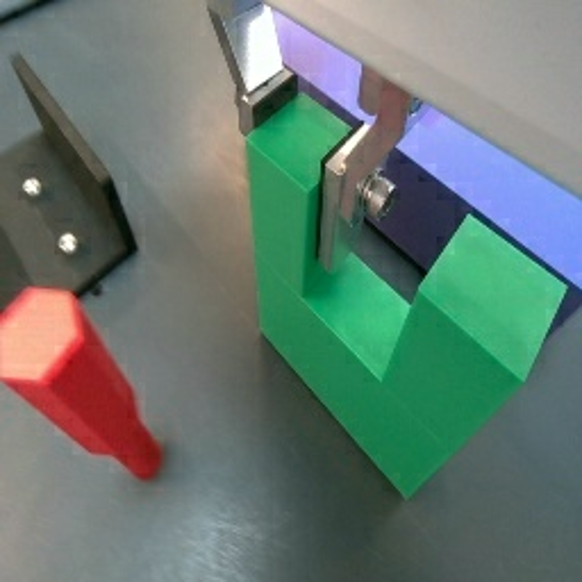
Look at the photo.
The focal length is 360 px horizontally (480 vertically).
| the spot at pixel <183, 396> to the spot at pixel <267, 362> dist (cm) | 4.7 |
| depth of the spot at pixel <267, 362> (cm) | 19.8 |
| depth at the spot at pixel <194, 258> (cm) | 22.6 |
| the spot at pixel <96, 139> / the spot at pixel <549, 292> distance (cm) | 29.2 |
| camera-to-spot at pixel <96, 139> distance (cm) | 27.0 |
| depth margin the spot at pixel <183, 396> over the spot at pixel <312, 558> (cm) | 3.0 |
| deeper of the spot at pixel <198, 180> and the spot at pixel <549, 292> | spot at pixel <198, 180> |
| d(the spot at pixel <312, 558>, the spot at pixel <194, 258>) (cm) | 14.4 |
